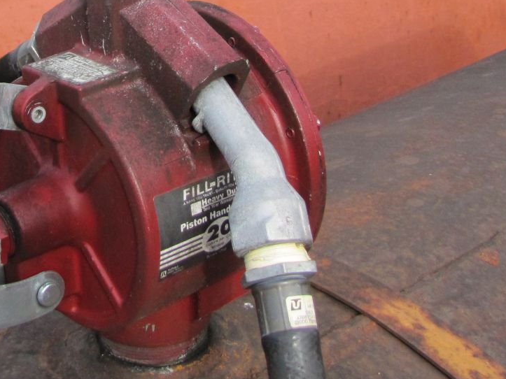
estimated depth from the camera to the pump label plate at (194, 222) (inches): 25.4
